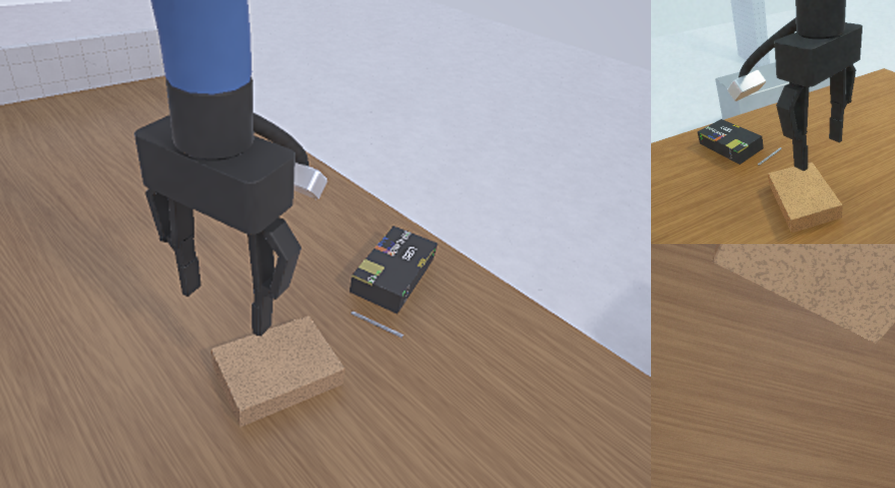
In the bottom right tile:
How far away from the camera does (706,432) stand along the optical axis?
0.314 meters

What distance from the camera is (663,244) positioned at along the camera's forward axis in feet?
0.735

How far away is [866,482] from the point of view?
34.8 centimetres

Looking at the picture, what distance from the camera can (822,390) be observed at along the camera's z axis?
283 millimetres

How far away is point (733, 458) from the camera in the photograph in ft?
1.093
